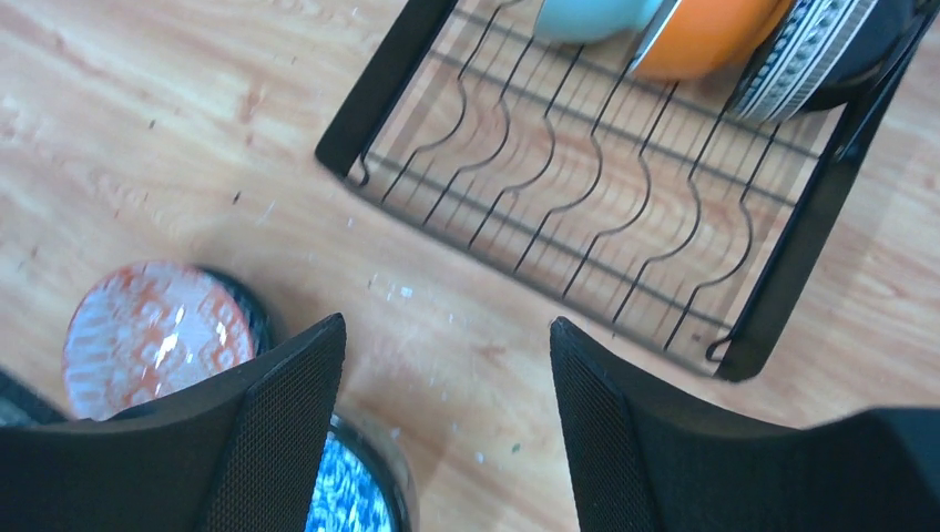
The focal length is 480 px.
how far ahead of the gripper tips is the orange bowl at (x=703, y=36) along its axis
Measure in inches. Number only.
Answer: 7.3
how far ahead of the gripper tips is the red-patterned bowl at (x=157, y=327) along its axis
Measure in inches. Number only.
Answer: 2.8
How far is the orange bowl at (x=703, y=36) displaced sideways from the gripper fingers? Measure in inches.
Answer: 5.4 right
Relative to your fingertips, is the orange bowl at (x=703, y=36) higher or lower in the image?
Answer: higher
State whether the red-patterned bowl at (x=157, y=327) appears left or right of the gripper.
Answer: left
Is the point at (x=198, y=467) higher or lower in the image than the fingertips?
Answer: lower
